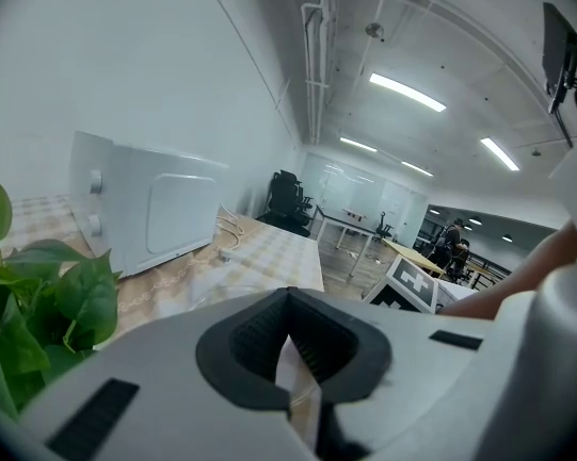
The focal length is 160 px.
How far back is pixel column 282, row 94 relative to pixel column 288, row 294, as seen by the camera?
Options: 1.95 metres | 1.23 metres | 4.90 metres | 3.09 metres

1.95 metres

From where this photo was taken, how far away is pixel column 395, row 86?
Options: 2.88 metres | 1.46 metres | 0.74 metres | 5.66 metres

1.46 metres

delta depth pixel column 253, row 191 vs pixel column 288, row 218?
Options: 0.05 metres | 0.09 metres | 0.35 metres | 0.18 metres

0.35 metres

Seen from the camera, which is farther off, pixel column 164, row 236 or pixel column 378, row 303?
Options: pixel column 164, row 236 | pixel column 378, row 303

pixel column 164, row 236

